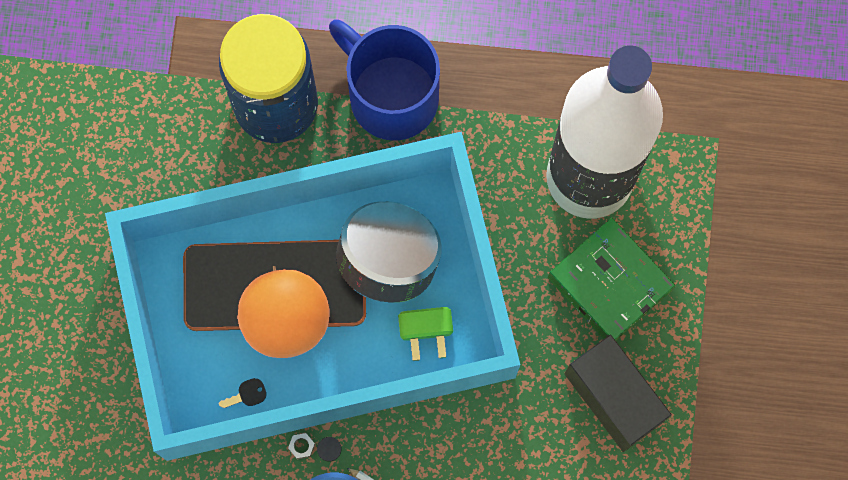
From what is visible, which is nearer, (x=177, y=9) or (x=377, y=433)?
(x=377, y=433)

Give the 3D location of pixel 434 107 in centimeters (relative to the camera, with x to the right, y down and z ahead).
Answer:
(0.9, -11.4, 151.7)

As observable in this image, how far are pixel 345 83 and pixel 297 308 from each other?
23.4 centimetres

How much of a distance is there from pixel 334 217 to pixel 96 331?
0.735 feet

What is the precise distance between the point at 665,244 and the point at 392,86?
0.274 m

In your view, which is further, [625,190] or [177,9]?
[177,9]

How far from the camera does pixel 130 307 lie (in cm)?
143.0

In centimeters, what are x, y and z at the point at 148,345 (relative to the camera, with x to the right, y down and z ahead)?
(-22.5, 8.6, 144.4)

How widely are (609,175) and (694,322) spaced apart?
191 mm

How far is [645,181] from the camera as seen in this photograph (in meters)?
1.532

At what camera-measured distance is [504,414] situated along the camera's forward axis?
148.7 centimetres

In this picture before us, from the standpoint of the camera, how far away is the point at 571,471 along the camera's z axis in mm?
1476

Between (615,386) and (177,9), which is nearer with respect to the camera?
(615,386)

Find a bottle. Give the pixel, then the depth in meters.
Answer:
(605, 135), 1.320 meters

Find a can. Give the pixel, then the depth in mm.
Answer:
(388, 251), 1459 mm

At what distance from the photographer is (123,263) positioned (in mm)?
1438

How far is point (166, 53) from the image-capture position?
221.6 cm

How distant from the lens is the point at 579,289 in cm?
148.3

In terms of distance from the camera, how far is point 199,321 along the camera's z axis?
4.896 ft
